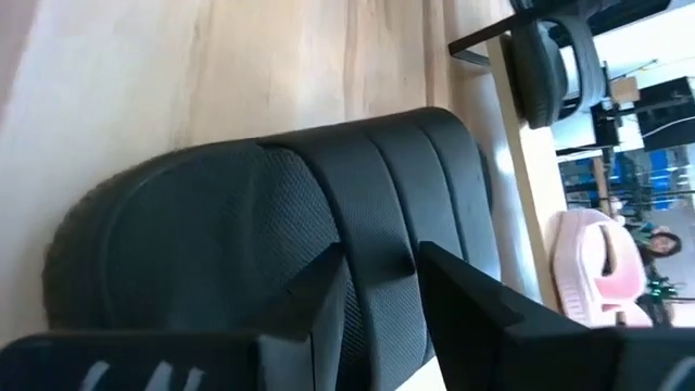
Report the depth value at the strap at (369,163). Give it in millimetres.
109
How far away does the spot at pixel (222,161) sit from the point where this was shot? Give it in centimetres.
10.1
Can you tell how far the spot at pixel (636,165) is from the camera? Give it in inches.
118.1
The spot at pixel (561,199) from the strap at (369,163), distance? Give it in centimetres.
43.4
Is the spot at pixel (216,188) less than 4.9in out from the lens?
Yes
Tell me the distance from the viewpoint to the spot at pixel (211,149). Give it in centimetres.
10.3
